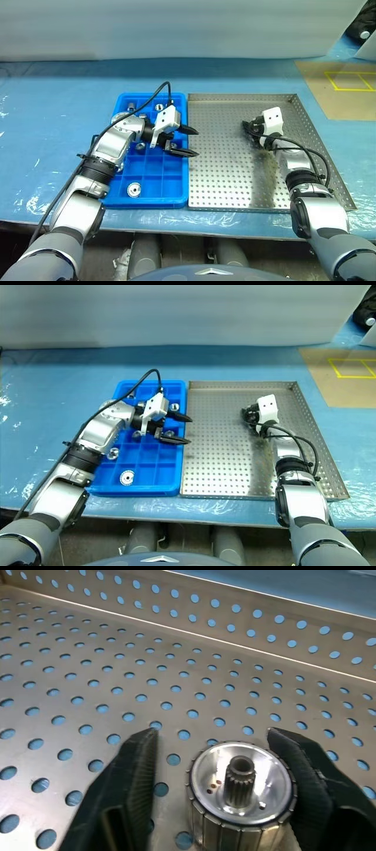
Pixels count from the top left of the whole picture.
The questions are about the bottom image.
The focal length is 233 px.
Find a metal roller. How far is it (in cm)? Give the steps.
Location: (241, 783)
Endpoints: (188, 796), (295, 796)
Apparent size = 295 − 188 = 107 px
Physical size ≈ 3.3 cm
Distance = focal length × physical size ÷ apparent size = 233 × 3.3 ÷ 107 = 7.2 cm
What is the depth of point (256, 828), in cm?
6.6
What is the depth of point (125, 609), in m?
0.192
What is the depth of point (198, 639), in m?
0.181
